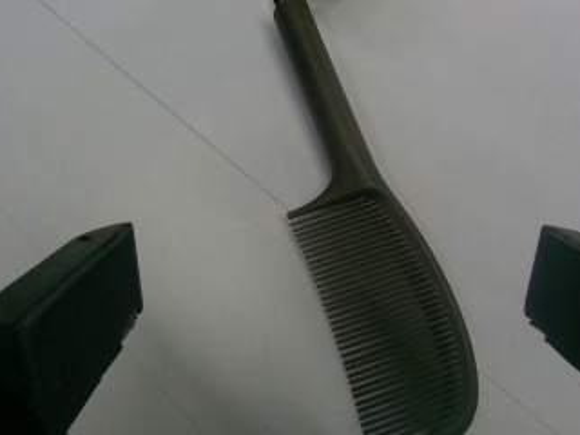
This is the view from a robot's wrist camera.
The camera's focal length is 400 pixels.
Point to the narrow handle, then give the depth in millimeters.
(323, 89), 189 mm
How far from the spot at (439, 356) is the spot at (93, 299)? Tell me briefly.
Best guess: 134 mm.
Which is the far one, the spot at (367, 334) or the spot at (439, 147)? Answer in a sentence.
The spot at (439, 147) is deeper.
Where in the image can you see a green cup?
I don't see a green cup.
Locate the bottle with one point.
I can't tell, because I don't see any bottle.
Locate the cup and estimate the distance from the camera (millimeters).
I can't spot any cup.
